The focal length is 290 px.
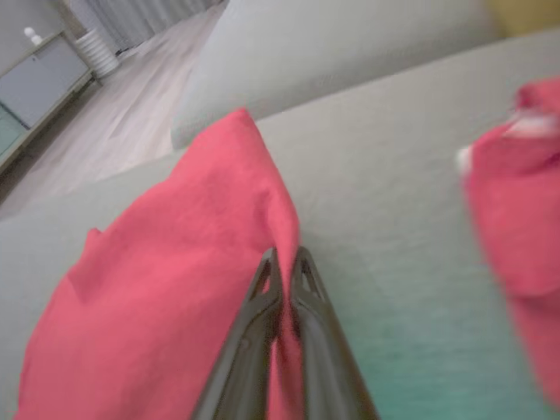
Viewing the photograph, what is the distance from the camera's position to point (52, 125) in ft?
8.143

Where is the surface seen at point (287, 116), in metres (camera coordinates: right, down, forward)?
(0.007, -0.097, 0.308)

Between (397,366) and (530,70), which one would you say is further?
(530,70)

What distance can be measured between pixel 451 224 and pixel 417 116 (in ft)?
0.349

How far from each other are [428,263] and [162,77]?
2.300m

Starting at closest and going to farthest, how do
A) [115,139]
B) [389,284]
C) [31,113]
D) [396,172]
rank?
[389,284]
[396,172]
[115,139]
[31,113]

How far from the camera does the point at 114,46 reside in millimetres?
3364

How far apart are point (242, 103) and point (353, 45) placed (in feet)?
0.589

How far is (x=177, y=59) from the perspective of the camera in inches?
87.58

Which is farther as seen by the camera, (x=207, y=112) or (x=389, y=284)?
(x=207, y=112)

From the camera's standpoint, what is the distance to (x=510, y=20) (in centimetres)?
38.7

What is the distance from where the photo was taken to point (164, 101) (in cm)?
170.4

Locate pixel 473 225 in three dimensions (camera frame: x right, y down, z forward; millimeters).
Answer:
(100, 8, 145)

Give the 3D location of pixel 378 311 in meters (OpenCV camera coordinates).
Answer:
(0.048, 0.049, 0.135)

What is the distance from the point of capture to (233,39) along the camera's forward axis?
595mm

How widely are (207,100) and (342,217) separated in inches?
15.84

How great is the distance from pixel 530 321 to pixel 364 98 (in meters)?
0.221

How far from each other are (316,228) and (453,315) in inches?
3.40

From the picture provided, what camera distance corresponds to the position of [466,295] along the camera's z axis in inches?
4.96

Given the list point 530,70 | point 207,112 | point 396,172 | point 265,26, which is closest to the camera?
point 396,172

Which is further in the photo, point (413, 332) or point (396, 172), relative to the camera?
point (396, 172)

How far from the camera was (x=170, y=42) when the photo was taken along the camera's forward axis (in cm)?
271.2

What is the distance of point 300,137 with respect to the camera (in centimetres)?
26.1
